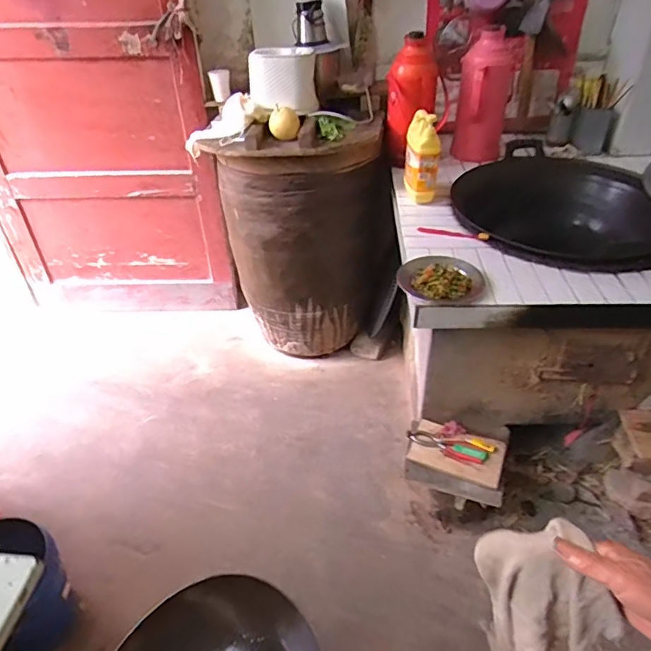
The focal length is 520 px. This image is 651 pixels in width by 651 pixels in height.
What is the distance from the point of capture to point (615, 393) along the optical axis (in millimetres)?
1341

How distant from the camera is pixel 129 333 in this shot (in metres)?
2.105

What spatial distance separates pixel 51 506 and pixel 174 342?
79.6cm

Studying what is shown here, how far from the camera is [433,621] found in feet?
4.070

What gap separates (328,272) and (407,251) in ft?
1.605

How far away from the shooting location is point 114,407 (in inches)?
68.70

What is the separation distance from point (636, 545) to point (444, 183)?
1.115m

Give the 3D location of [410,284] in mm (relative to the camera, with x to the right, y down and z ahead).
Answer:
(182, -87, 1109)

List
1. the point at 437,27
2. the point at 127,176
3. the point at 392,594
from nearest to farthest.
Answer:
the point at 392,594, the point at 437,27, the point at 127,176

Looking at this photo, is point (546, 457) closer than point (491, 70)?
No

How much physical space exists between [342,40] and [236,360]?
1.092 metres

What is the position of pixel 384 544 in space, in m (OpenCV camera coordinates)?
(0.157, 0.585, 1.386)

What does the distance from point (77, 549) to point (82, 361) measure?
0.881 meters

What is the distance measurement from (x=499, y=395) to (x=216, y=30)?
1.362 metres

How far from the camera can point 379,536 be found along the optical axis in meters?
1.401

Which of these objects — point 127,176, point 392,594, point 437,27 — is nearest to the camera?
point 392,594

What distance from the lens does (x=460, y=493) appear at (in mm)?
1301

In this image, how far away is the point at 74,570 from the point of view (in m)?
1.297

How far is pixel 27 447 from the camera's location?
5.356 ft

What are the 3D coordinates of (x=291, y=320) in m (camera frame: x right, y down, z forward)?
(-0.114, -0.016, 1.757)

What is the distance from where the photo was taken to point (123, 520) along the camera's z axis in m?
1.418

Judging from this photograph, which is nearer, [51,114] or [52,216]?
[51,114]

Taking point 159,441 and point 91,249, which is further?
point 91,249
